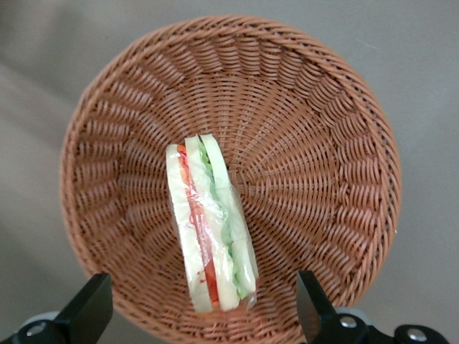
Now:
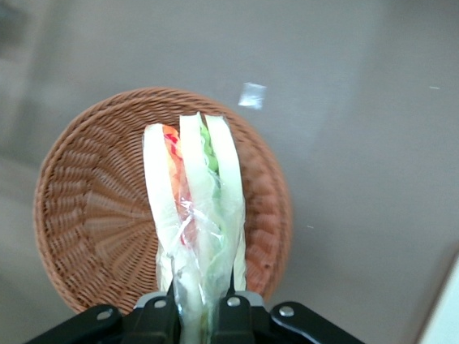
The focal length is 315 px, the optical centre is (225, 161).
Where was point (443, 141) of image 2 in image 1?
out of view
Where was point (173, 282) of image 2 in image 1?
on the gripper
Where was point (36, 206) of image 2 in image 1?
[67, 147]
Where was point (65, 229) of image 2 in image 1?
[96, 182]
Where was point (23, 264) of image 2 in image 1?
[31, 214]
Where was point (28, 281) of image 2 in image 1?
[35, 237]
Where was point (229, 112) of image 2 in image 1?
[349, 69]
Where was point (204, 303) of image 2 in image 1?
moved
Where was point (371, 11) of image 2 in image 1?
out of view
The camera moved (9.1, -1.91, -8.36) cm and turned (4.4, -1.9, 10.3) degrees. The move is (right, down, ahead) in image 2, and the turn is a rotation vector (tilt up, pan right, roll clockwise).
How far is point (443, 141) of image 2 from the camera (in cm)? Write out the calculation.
In image 1: out of view, so can't triangulate
Estimated depth: about 37.5 cm
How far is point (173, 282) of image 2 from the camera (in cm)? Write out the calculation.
In image 1: it moves with the camera, so can't triangulate
Estimated depth: about 12.7 cm
